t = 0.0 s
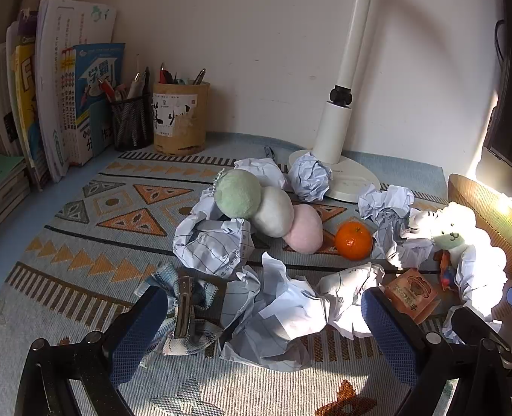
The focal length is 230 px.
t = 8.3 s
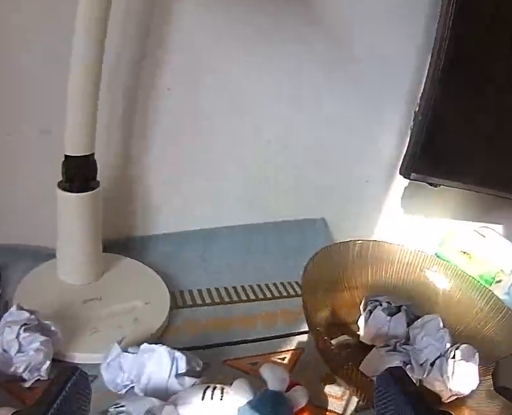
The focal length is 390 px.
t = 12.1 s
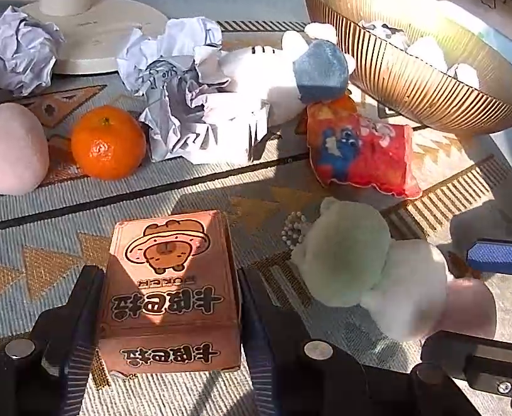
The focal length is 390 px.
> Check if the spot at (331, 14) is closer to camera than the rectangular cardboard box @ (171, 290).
no
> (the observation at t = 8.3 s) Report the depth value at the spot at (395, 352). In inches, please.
It's about 13.5 in away.
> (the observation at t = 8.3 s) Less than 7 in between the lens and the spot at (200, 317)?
no
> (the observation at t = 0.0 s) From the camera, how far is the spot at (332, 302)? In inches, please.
The camera is 4.9 in from the spot at (332, 302).
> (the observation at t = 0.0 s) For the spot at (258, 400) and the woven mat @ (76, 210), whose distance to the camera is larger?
Farther: the woven mat @ (76, 210)
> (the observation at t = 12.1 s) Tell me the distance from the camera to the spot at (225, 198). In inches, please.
I'd estimate 8.1 in.
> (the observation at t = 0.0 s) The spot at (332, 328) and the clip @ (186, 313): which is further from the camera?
The spot at (332, 328), it's more distant.
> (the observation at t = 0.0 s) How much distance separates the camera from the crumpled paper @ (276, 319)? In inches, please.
I'd say 4.7 in.
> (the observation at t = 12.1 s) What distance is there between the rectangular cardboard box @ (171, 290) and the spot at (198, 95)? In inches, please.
roughly 4.2 in
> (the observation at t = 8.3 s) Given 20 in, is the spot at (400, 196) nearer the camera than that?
no
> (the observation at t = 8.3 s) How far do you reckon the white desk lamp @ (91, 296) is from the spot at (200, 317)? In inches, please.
About 4.4 in.
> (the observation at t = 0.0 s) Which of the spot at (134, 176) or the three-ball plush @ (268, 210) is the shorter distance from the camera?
Should be the three-ball plush @ (268, 210).
